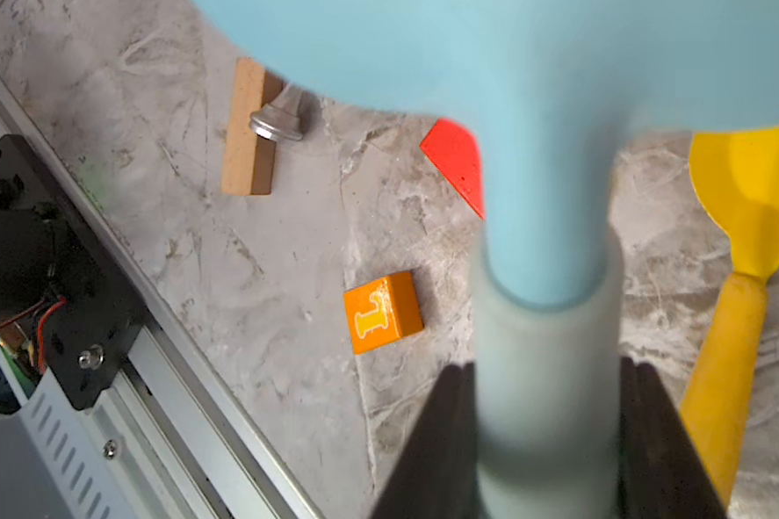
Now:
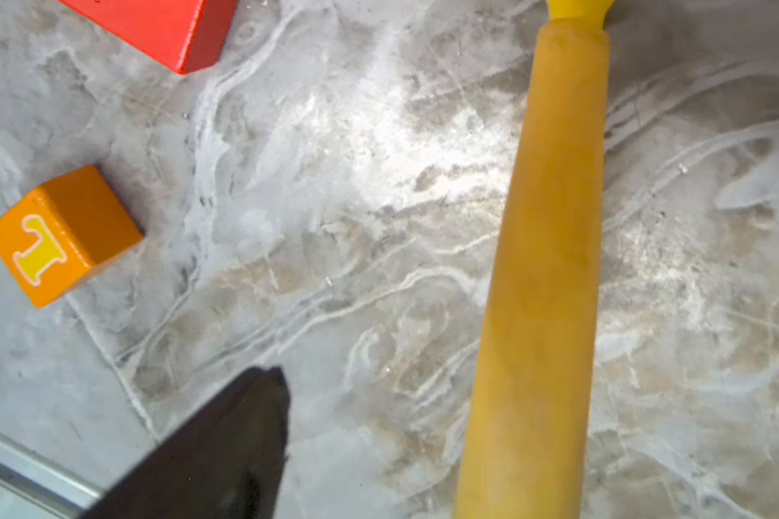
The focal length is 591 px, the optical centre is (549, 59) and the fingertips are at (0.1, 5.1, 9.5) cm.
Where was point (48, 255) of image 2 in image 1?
[376, 321]
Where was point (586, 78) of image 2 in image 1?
[752, 314]
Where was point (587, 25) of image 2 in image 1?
[757, 281]
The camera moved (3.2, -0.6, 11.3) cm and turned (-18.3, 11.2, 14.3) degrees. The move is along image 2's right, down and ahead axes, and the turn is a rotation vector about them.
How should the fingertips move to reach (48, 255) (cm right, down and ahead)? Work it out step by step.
In image 1: (376, 321)
Lens distortion: small
With the camera's turn undone = (376, 321) rotated by (18.3, -11.2, -14.3) degrees = (313, 175)
Disparity in x = 313 - 48 = 265 px
Pixels from centre = 313 - 549 = -236 px
Depth = (focal length * move right - pixels from centre * move ahead) / disparity = (591 * 3.2 - (-236) * 11.3) / 265 = (1891.2 - (-2666.8)) / 265 = 4558 / 265 = 17.2 cm
Right of the camera: about -14.6 cm
Down from the camera: about 5.4 cm
Offset = (right, down, depth) - fingertips = (-14.6, 5.4, 17.2) - (0.1, 5.1, 9.5) = (-14.7, 0.3, 7.7) cm
Would the fingertips close on that exact spot? no
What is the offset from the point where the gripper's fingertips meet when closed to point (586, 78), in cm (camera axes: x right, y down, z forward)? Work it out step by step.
In image 1: (752, 314)
Lens distortion: small
With the camera's turn undone = (752, 314) rotated by (18.3, -11.2, -14.3) degrees = (648, 69)
Disparity in x = 648 - 586 = 62 px
Pixels from centre = 648 - 549 = 99 px
Depth = (focal length * move right - pixels from centre * move ahead) / disparity = (591 * 3.2 - 99 * 11.3) / 62 = (1891.2 - 1118.7) / 62 = 772.5 / 62 = 12.5 cm
Right of the camera = (x - centre x) * depth / focal length = (586 - 549) * 12.5 / 591 = 0.8 cm
Down from the camera = (y - centre y) * depth / focal length = (78 - 59) * 12.5 / 591 = 0.4 cm
Offset = (right, down, depth) - fingertips = (0.8, 0.4, 12.5) - (0.1, 5.1, 9.5) = (0.7, -4.7, 3.0) cm
Would the fingertips close on that exact spot? no
